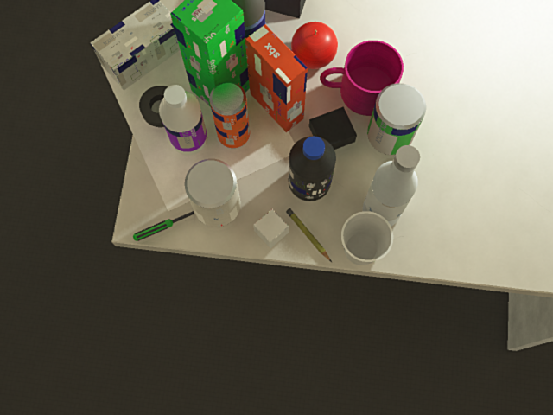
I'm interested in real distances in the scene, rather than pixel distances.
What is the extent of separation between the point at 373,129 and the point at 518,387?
2.894ft

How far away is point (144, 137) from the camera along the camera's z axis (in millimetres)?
1103

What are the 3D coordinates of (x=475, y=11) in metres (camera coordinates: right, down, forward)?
(0.341, -0.335, 1.167)

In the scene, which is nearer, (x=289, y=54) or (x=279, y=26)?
(x=289, y=54)

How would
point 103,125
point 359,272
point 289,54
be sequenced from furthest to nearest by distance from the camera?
point 103,125, point 359,272, point 289,54

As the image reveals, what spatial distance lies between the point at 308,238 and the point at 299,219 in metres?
0.034

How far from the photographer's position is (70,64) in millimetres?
1854

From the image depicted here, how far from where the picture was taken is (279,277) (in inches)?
66.15

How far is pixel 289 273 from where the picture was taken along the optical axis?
5.520ft

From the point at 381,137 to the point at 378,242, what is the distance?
160 millimetres

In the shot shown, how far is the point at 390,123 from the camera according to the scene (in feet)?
3.244

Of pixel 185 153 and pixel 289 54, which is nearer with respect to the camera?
pixel 289 54

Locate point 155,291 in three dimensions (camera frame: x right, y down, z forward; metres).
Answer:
(-0.298, 0.207, 1.671)

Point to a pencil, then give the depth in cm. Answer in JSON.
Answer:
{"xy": [308, 233], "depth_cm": 104.6}

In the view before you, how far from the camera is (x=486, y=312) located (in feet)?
5.420

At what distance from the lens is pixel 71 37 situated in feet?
6.160

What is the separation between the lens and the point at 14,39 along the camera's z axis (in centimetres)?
187.7

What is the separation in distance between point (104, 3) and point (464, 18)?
1123mm
